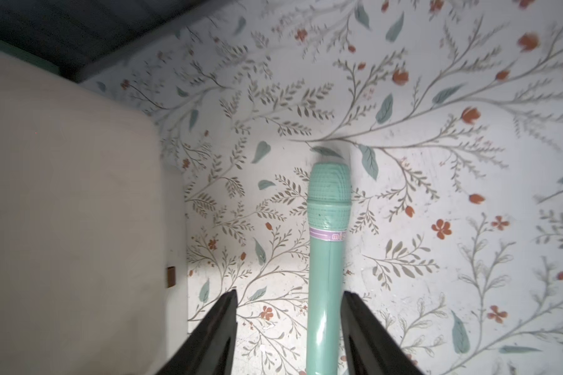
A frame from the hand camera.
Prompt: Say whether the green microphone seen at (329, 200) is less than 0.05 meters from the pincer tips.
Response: no

